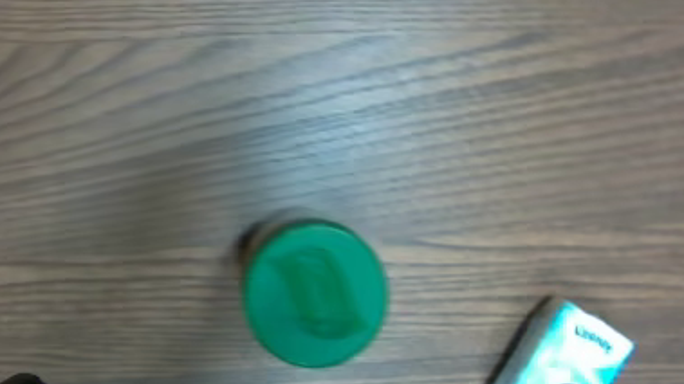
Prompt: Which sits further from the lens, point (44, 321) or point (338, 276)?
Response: Point (44, 321)

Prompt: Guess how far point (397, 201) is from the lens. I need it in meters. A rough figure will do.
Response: 0.35 metres

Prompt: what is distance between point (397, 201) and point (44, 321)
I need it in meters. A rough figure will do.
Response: 0.22 metres

